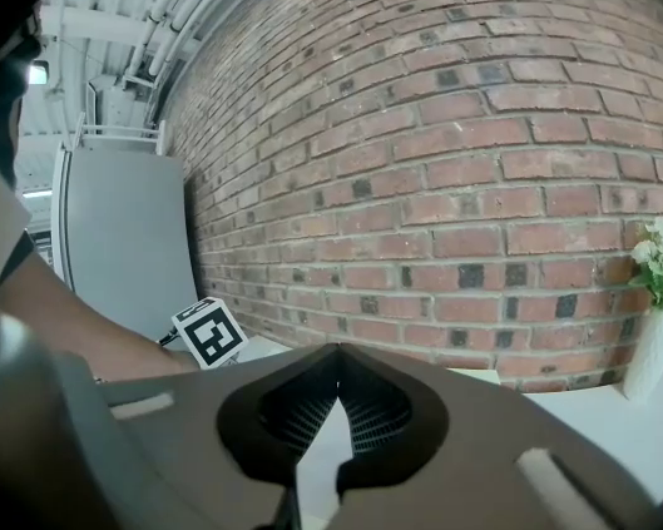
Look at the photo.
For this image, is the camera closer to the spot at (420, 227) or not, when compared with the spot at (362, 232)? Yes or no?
yes
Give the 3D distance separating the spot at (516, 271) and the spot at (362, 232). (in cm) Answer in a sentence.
The estimated distance from the spot at (362, 232) to the spot at (516, 271) is 27.9 centimeters.
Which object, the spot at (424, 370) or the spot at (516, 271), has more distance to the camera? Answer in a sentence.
When the spot at (424, 370) and the spot at (516, 271) are compared by camera distance, the farther is the spot at (516, 271).
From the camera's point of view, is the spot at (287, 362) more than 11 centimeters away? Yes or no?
no
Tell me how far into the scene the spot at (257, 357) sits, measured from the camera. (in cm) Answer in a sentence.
The z-distance from the camera to the spot at (257, 357) is 51.3 centimeters.
